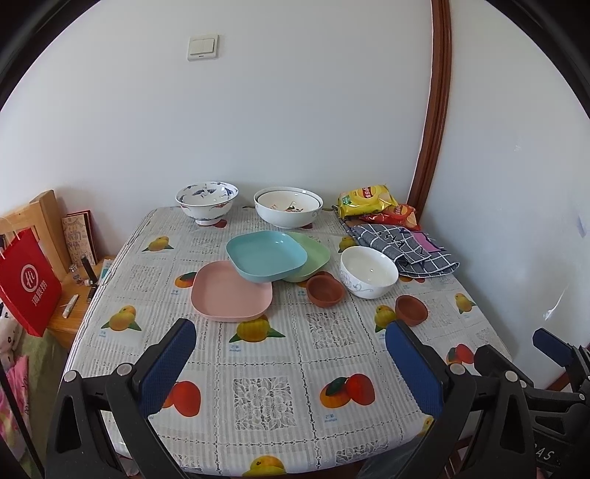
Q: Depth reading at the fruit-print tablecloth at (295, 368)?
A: Approximately 30.3 cm
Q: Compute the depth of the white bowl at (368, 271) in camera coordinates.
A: Approximately 46.9 cm
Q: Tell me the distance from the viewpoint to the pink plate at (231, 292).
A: Approximately 40.2 cm
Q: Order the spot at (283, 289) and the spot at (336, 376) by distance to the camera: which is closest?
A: The spot at (336, 376)
